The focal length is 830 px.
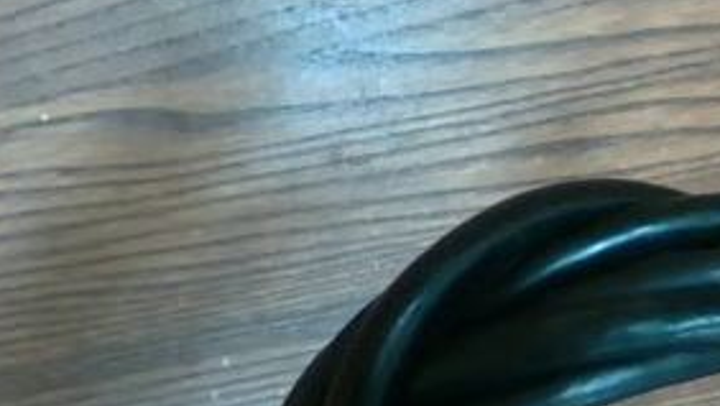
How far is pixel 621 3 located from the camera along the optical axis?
0.833ft

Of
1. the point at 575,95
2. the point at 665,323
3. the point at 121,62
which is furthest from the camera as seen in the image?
the point at 575,95

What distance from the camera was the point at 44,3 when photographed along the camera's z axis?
228 mm

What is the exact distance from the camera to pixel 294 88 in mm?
241

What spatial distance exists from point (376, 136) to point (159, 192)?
0.214 feet

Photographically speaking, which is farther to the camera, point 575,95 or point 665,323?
point 575,95

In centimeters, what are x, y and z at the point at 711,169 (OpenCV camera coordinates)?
(11.1, -1.0, 26.5)

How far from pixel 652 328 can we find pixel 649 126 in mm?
191

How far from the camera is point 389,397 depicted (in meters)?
0.08

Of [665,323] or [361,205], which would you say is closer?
[665,323]

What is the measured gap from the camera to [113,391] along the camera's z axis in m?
0.24

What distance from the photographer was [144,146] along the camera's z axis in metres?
0.24

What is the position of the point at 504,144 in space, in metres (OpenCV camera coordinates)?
(0.044, -0.018, 0.253)

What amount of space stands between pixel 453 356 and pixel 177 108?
0.17 m

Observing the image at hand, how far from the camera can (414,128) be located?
24.8cm

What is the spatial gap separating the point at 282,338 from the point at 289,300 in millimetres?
12

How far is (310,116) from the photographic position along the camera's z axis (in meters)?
0.24

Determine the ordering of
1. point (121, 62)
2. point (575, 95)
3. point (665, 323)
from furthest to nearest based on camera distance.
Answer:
1. point (575, 95)
2. point (121, 62)
3. point (665, 323)

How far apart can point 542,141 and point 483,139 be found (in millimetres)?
19

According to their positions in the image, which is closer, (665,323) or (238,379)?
(665,323)

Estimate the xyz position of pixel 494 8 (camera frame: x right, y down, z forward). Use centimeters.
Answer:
(4.0, -5.7, 24.8)

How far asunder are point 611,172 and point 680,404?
8.2 cm

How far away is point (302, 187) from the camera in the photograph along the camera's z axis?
24.5 cm
